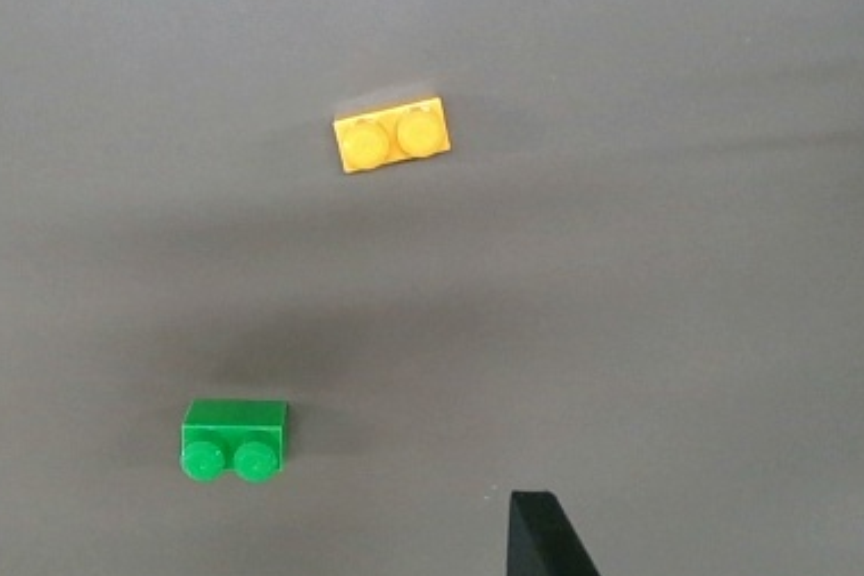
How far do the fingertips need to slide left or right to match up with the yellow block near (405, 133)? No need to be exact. 6 centimetres to the right
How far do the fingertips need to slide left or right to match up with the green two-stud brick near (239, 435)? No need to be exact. 3 centimetres to the left
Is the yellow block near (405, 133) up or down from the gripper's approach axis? Up
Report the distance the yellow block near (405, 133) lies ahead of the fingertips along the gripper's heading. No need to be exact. Around 33 centimetres
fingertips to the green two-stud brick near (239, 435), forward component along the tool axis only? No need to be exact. Around 36 centimetres
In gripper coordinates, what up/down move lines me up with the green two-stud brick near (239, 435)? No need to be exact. 13 centimetres down
